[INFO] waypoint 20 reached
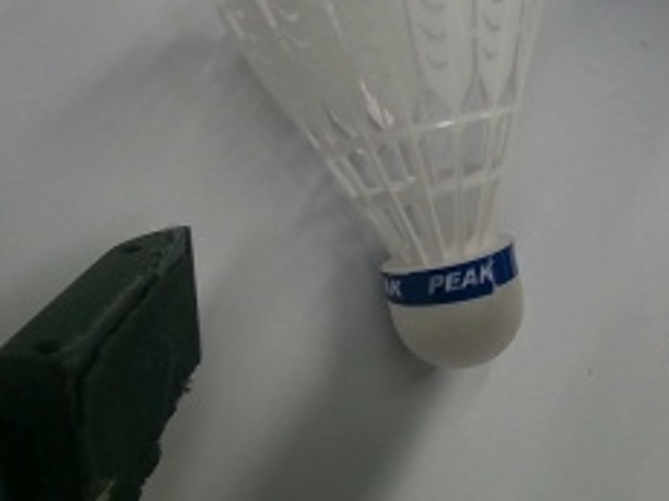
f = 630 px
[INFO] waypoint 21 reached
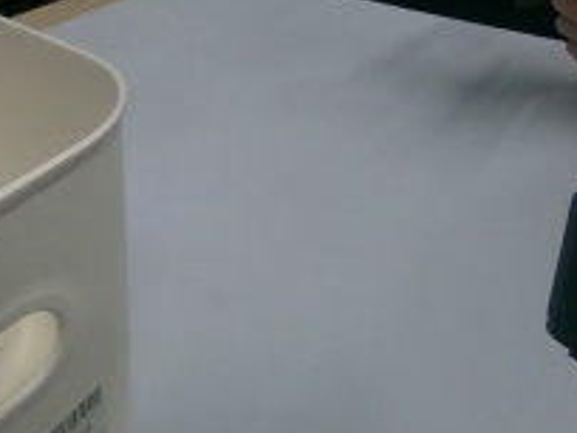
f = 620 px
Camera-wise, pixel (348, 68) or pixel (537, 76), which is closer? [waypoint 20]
pixel (348, 68)
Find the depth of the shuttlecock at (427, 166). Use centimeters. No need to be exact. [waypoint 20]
11 cm
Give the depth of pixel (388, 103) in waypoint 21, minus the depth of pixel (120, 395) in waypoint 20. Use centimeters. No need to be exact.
41 cm
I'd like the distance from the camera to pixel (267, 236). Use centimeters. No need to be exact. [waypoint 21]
35 cm
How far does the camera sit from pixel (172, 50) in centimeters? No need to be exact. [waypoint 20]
13 cm
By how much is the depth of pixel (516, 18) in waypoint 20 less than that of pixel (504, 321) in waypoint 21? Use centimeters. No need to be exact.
22 cm
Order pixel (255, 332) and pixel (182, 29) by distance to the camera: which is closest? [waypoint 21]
pixel (255, 332)
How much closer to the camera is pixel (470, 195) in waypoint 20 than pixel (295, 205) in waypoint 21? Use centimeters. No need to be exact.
26 cm
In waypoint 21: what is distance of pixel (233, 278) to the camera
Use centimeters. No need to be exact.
32 cm
